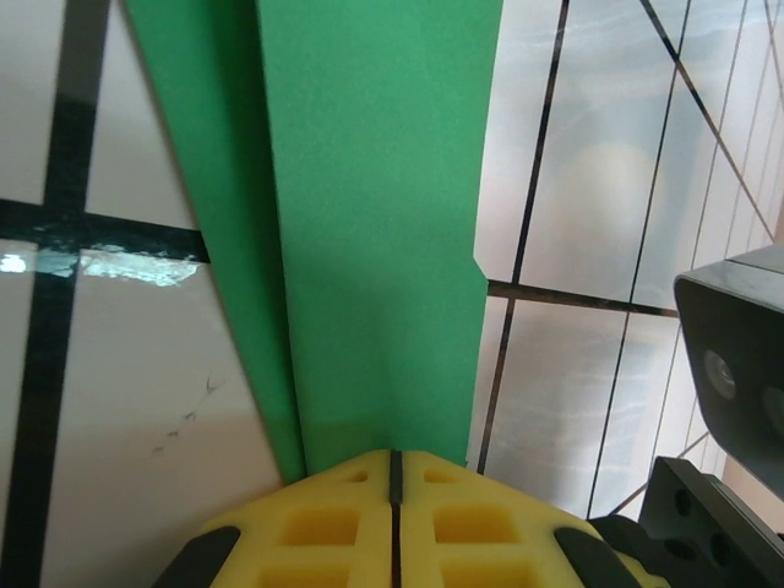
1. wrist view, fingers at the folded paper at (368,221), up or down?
Up.
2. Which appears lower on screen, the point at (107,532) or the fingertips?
The point at (107,532).
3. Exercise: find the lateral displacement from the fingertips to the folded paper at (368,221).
0.2 inches to the left.
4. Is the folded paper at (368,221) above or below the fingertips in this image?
Above.
